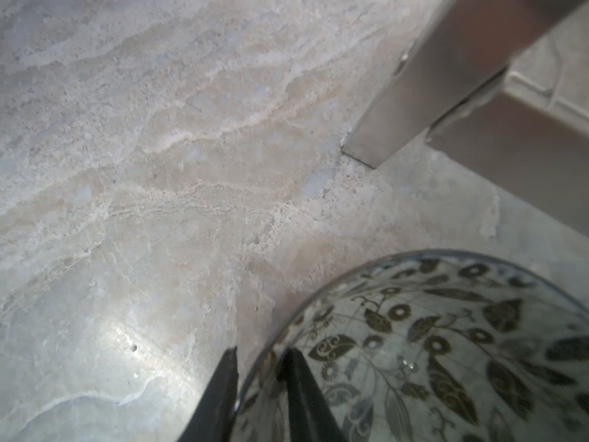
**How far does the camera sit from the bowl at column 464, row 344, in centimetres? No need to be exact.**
Around 11 cm.

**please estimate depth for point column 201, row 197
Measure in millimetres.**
Its depth is about 122 mm.

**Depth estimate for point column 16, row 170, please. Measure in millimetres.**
It's roughly 112 mm from the lens.

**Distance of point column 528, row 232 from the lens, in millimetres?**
140 mm.

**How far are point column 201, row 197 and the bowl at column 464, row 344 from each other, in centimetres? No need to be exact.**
~13 cm

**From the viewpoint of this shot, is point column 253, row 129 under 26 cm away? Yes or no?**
Yes.

